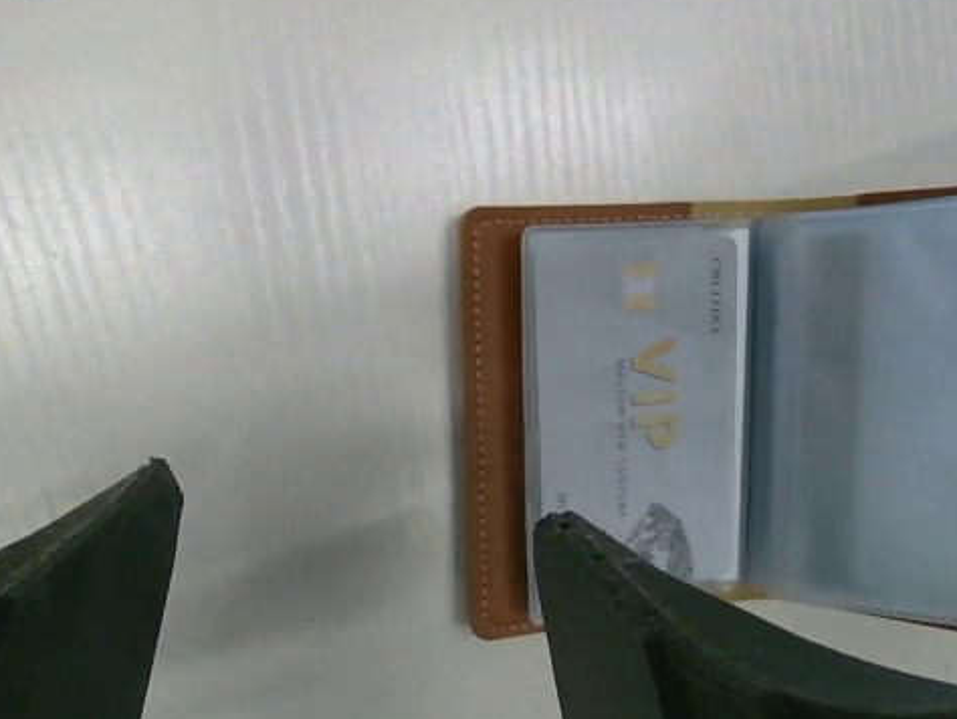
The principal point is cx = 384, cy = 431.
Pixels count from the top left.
Give the coordinates of the wallet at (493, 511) relative to where the fingertips meet when the gripper is closed, in inches, camera axes x right, y down, z forward.
Answer: (1.3, 0.0, 1.7)
Locate the pale blue credit card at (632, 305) relative to the gripper fingertips. Express the answer as x, y, z in inches on the camera axes x right, y down, z forward.
Answer: (2.5, -1.9, 1.4)
